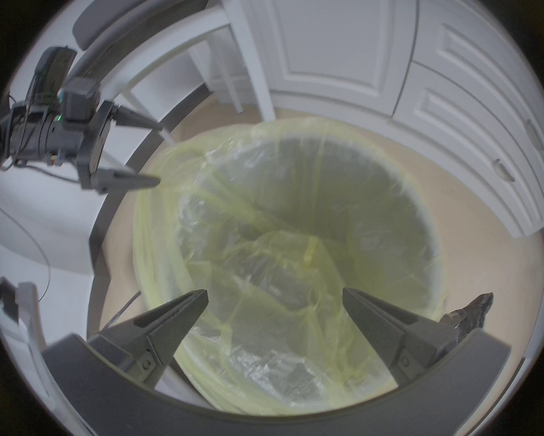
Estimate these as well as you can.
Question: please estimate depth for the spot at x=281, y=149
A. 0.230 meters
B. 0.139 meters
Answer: B.

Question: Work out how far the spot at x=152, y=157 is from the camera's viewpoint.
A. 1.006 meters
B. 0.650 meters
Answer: B.

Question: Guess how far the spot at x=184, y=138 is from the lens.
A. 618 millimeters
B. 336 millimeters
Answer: A.

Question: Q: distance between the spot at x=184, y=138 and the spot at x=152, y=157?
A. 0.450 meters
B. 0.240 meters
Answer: B.

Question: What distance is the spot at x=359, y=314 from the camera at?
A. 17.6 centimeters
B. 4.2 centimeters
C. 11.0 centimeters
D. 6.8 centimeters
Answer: D.

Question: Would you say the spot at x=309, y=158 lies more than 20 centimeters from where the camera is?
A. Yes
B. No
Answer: B.

